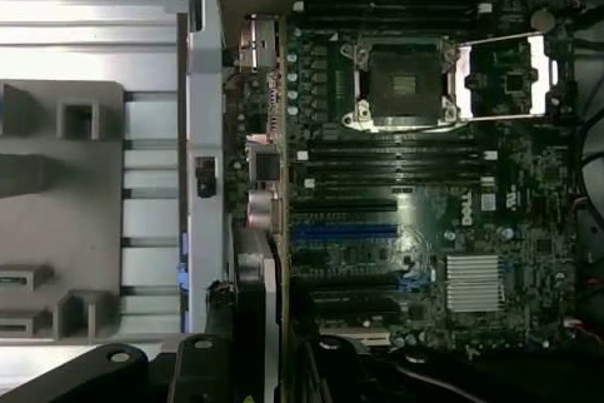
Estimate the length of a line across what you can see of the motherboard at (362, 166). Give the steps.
Actual span ≈ 27.6 cm
Edge pixels: (233, 166), (570, 166)
Apparent span = 570 − 233 = 337 px
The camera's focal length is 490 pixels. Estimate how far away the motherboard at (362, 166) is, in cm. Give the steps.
Distance = focal length × actual span / apparent span = 490 × 27.6 / 337 = 40.1 cm
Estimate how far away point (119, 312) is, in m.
0.40
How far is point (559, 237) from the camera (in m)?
0.40
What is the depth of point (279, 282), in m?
0.14
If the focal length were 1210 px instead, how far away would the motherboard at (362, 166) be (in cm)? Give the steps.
Distance = focal length × actual span / apparent span = 1210 × 27.6 / 337 = 99.1 cm
